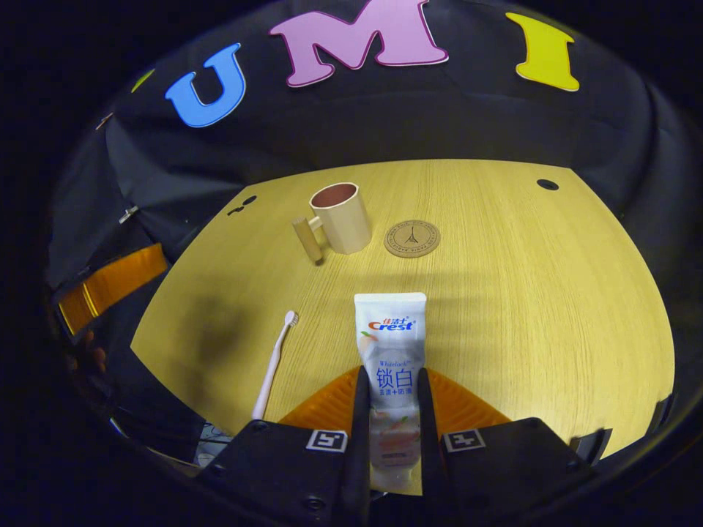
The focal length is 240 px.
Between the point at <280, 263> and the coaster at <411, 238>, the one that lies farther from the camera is the point at <280, 263>.
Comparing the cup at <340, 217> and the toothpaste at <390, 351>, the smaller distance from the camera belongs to the toothpaste.
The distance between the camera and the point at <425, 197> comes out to 46.7 centimetres.
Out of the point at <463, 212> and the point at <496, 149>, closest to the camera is the point at <463, 212>.
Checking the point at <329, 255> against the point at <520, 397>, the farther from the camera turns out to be the point at <329, 255>.
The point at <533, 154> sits 42.6 centimetres from the camera.
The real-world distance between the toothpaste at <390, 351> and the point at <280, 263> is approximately 35.4 centimetres.
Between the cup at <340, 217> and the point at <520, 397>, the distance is 35.5 centimetres.
